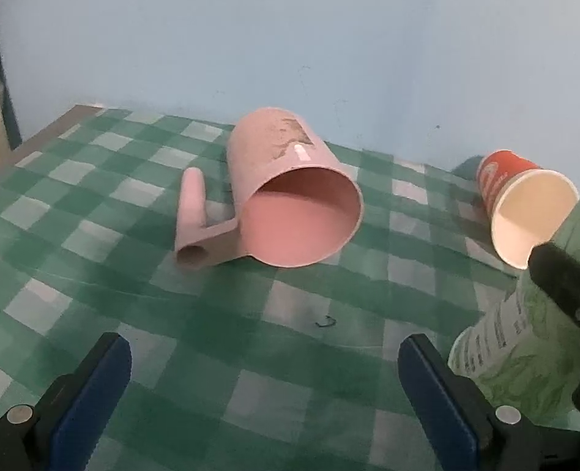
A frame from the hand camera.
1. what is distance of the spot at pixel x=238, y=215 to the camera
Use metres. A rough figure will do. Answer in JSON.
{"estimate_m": 0.20}
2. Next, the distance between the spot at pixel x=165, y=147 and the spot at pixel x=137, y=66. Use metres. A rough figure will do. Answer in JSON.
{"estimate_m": 0.12}
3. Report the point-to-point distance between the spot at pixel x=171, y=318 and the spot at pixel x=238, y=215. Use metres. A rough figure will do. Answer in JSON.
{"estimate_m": 0.07}
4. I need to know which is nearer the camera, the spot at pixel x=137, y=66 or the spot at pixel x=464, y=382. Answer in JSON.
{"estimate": "spot at pixel x=464, y=382"}
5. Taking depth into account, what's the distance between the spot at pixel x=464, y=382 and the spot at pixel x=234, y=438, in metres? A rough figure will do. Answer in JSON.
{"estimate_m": 0.11}
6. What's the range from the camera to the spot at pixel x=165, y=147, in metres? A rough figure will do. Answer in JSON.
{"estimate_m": 0.33}
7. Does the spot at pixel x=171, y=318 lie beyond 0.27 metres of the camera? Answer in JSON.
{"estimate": false}
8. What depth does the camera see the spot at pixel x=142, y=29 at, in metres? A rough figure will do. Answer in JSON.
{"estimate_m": 0.33}
